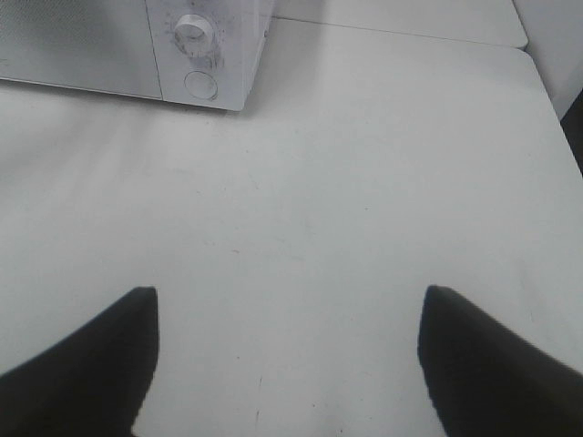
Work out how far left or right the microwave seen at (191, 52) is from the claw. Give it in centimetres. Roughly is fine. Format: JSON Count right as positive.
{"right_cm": -9}
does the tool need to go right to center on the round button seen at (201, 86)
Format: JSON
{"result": false}
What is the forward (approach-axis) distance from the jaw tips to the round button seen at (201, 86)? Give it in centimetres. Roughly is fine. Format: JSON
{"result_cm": 41}
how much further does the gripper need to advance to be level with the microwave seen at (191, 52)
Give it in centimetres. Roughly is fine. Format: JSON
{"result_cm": 37}
